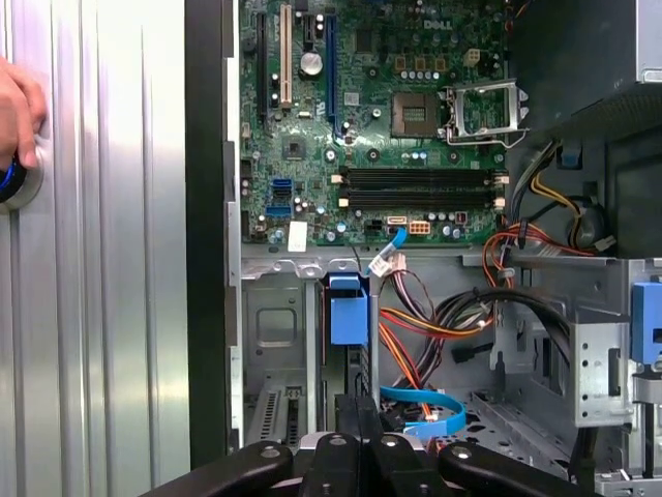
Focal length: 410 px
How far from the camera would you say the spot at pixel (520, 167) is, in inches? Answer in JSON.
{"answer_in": 15.5}
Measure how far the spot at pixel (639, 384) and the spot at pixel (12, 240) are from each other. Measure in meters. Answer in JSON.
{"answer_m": 0.494}
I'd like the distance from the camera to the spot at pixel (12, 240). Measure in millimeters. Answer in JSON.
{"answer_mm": 365}
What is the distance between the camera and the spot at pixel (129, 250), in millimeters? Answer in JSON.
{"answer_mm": 373}
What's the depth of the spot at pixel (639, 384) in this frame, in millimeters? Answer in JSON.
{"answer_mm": 237}
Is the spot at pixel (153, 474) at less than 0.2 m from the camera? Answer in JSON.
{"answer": false}
